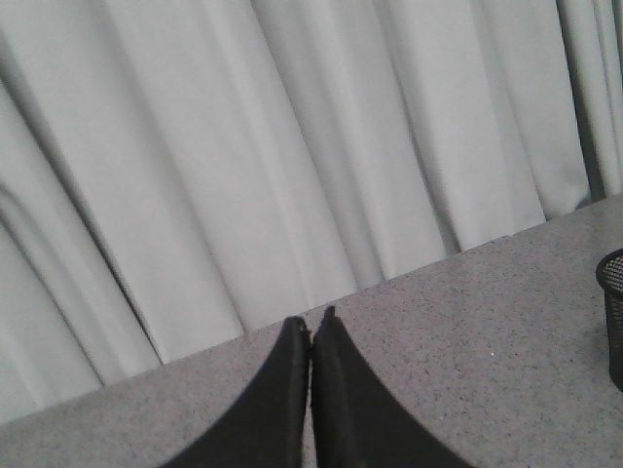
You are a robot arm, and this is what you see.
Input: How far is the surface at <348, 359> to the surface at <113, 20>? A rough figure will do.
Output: 51 cm
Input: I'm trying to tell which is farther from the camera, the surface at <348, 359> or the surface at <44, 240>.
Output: the surface at <44, 240>
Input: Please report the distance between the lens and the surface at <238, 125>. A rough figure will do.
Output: 55 cm
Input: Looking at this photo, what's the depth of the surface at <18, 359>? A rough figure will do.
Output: 55 cm
